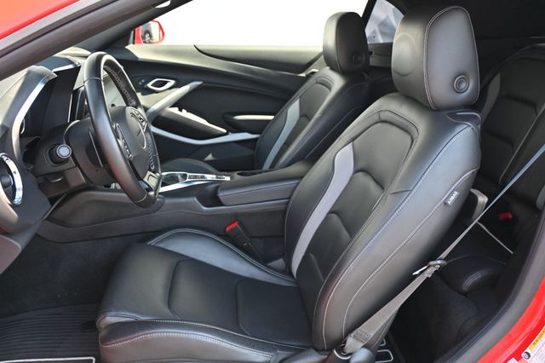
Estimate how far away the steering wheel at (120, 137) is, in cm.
107.5
